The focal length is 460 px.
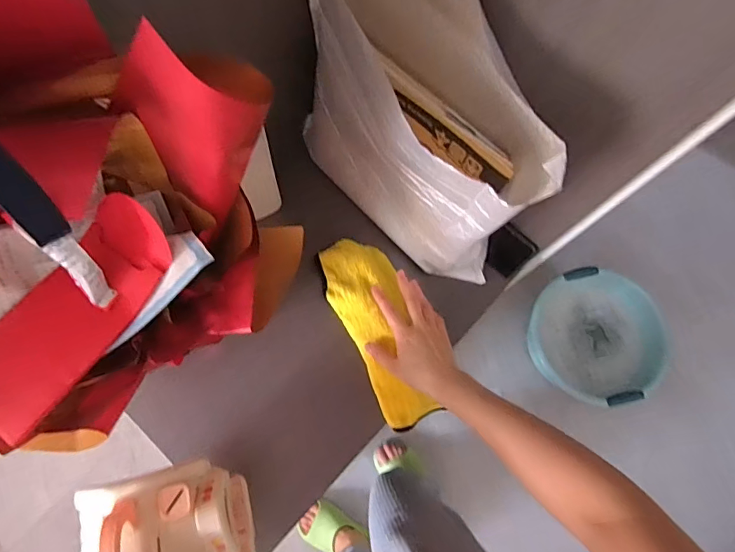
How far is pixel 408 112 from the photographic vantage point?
1.937 feet

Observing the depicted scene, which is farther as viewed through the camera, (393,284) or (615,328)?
(615,328)

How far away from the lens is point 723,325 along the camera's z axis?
141.9 cm

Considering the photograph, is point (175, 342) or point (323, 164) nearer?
point (175, 342)

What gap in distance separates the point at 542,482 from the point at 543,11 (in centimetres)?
43.6

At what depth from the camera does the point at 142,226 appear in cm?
40.8

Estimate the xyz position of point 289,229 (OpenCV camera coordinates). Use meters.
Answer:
(-0.083, -0.048, 0.488)

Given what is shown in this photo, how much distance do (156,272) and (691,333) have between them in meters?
1.58

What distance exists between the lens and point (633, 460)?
1325 mm

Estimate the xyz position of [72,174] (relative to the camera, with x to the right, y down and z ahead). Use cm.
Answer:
(-20.6, -7.1, 31.7)

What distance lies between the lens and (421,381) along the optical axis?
57.8 centimetres

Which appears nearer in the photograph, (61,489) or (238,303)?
(238,303)

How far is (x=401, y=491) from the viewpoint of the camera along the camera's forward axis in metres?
0.74

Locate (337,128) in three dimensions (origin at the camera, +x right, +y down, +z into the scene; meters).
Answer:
(-0.044, -0.204, 0.657)

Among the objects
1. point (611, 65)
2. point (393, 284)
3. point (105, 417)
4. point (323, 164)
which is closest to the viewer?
point (105, 417)

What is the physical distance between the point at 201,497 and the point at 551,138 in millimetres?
487

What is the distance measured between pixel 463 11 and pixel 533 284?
1017 mm

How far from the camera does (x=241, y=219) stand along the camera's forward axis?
17.08 inches

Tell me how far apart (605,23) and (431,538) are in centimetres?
61.1

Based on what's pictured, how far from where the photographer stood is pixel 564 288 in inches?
53.31

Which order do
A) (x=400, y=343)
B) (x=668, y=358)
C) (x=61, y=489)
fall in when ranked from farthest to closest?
(x=668, y=358) > (x=61, y=489) > (x=400, y=343)

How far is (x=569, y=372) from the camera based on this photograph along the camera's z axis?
1.31 metres

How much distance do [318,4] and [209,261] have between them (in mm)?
375
